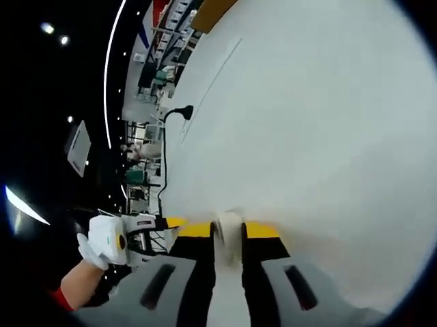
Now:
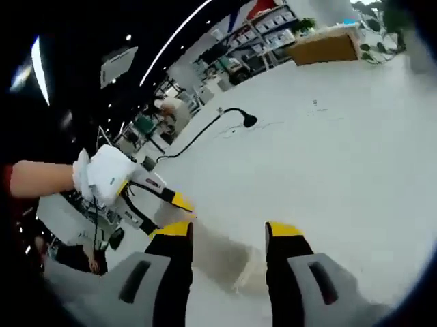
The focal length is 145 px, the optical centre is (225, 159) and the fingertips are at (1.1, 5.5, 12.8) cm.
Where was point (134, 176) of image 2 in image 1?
[126, 226]
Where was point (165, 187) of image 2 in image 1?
[159, 219]
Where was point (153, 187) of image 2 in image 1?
[147, 226]
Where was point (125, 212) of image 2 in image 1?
[142, 260]
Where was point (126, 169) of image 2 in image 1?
[111, 225]
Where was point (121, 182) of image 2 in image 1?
[114, 238]
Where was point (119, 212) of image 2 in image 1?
[137, 263]
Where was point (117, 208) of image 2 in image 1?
[132, 262]
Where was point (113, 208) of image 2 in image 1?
[129, 263]
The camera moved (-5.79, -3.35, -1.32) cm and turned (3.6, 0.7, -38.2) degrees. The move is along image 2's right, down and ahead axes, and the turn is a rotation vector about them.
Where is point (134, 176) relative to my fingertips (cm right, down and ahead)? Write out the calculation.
Same point in image 1: (126, 226)
Lens distortion: too large to triangulate
Depth ≈ 19.7 cm
Right of the camera ≈ -14.7 cm
Down from the camera ≈ 2.7 cm
From the fingertips = (right, down, depth) − fingertips = (-14.7, 2.7, 19.7) − (1.1, 5.5, 12.8) = (-15.8, -2.8, 6.9) cm
Between the fingers? no
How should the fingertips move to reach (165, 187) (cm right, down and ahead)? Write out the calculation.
Same point in image 1: (159, 219)
Lens distortion: too large to triangulate
Depth ≈ 23.1 cm
Right of the camera ≈ -10.4 cm
Down from the camera ≈ 5.0 cm
From the fingertips = (right, down, depth) − fingertips = (-10.4, 5.0, 23.1) − (1.1, 5.5, 12.8) = (-11.5, -0.5, 10.3) cm
Between the fingers? no
